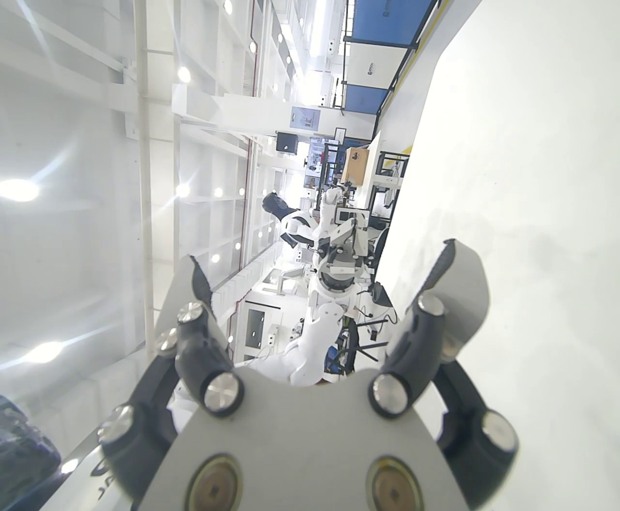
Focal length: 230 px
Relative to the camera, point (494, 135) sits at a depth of 0.28 meters.
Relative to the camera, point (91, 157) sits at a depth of 2.79 meters.
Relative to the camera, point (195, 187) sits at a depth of 4.39 meters.
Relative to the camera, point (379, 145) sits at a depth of 1.50 meters.
